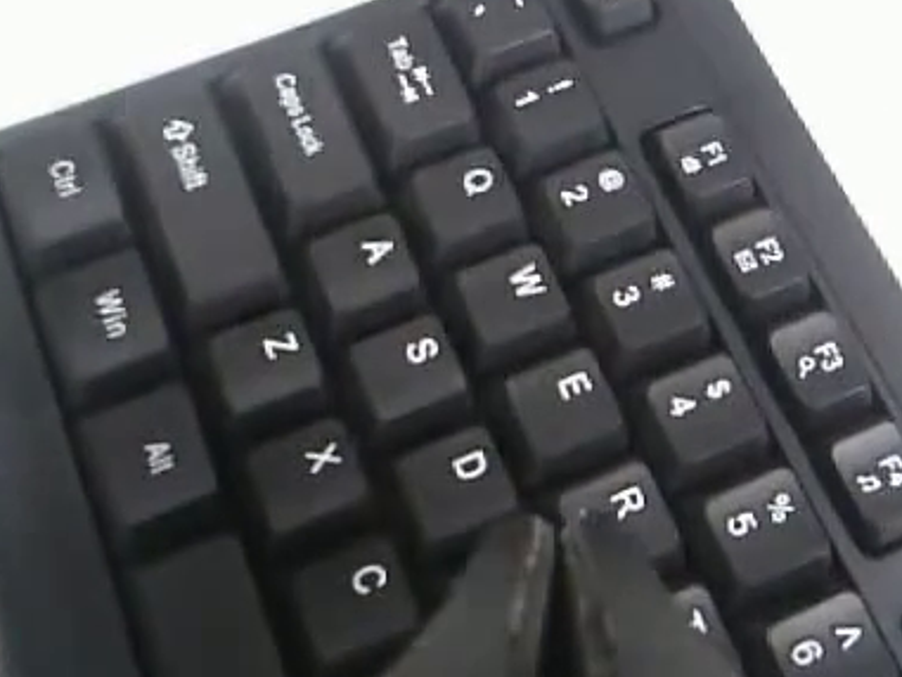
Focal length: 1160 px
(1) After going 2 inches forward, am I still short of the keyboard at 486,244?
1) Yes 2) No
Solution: 1)
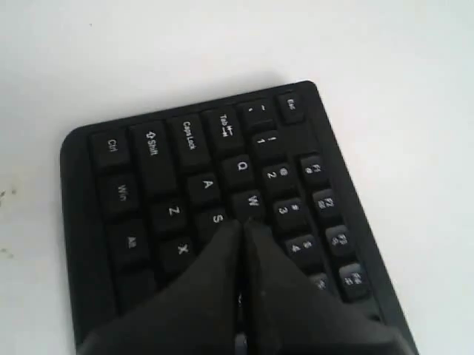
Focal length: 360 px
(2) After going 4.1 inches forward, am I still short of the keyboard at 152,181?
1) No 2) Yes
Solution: 1)
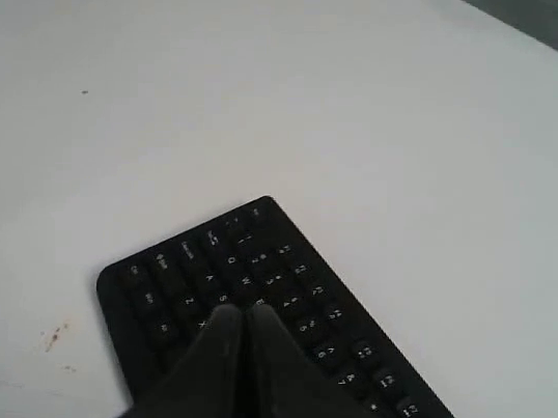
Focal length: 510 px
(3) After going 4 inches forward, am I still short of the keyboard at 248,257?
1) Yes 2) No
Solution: 1)
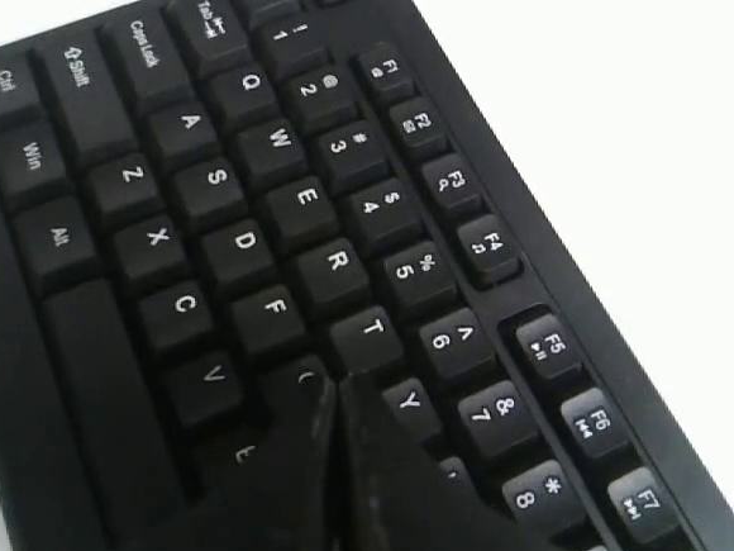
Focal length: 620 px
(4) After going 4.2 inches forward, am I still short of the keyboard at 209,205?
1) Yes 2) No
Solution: 2)
